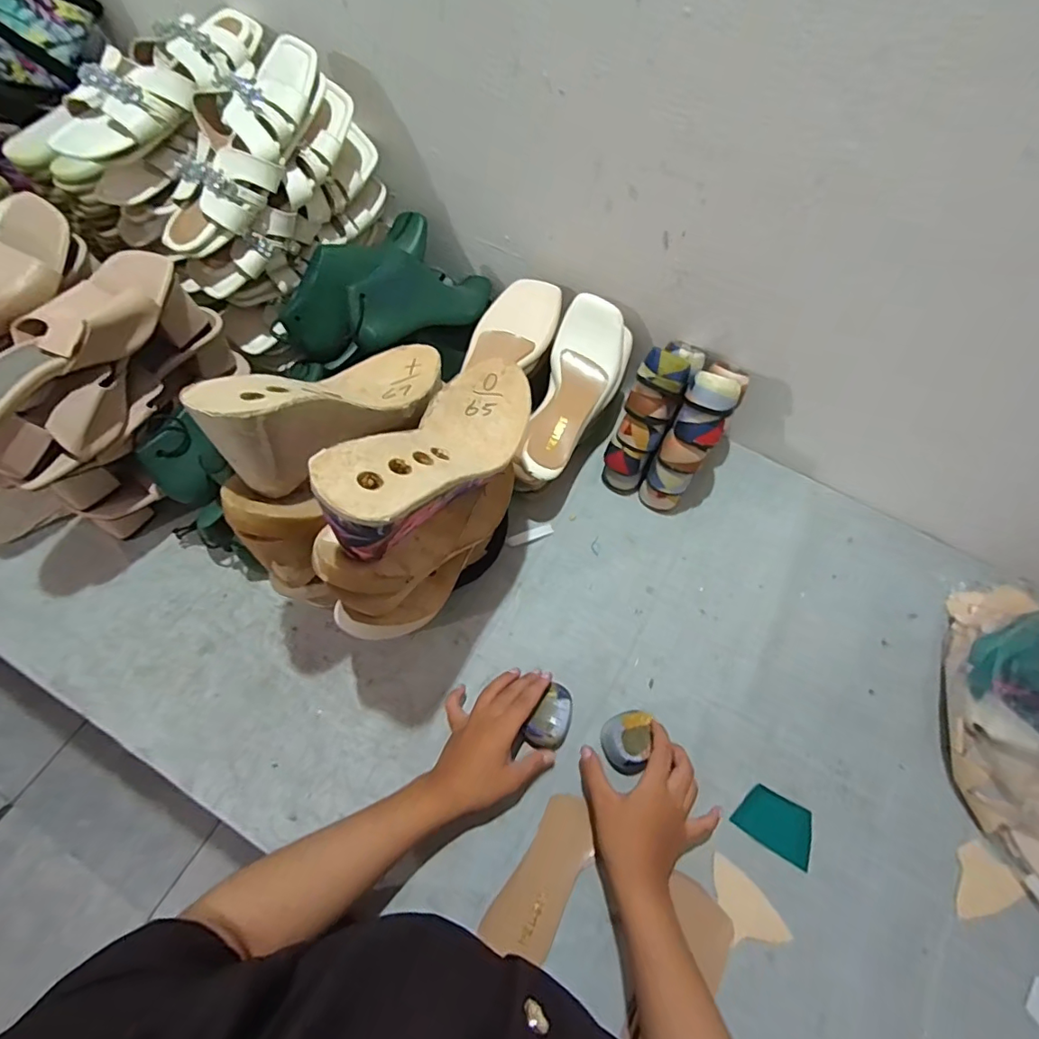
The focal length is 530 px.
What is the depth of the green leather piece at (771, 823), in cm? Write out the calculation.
Endpoints: (731, 815), (809, 864)
Actual size ≈ 9.5 cm
Size in pixels = √((809 − 731)² + (864 − 815)²) = 92 px
Depth = focal length × actual size ÷ size in pixels = 530 × 9.5 ÷ 92 = 54.7 cm
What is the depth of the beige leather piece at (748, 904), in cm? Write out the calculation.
Endpoints: (716, 852), (777, 945)
Actual size ≈ 10.8 cm
Size in pixels = √((777 − 716)² + (945 − 852)²) = 111 px
Depth = focal length × actual size ÷ size in pixels = 530 × 10.8 ÷ 111 = 51.6 cm
